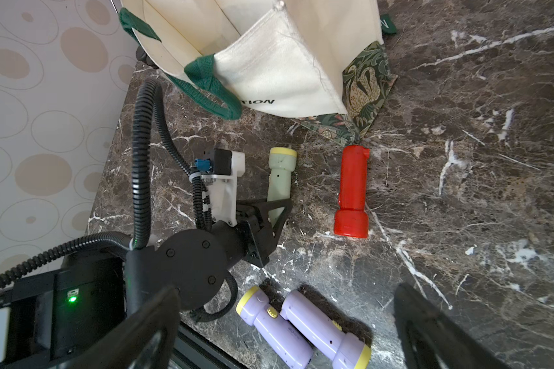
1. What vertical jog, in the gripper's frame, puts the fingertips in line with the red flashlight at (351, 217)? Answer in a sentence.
The gripper's vertical error to the red flashlight at (351, 217), expressed in its own frame, is 3.6 in down.
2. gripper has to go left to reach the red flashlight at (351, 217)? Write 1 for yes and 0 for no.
0
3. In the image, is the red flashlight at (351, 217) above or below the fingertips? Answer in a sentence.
In the image, the red flashlight at (351, 217) is above the fingertips.
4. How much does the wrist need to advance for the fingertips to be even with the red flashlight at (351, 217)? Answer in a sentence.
Measured along the approach axis, the fingertips are short of the red flashlight at (351, 217) by 6.7 in.
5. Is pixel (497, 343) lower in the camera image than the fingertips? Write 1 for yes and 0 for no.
1.
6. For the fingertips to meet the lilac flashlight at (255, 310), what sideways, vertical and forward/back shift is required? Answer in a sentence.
For the jaws to reach the lilac flashlight at (255, 310), they need to travel 1.8 in left, 8.9 in down and 5.5 in forward.
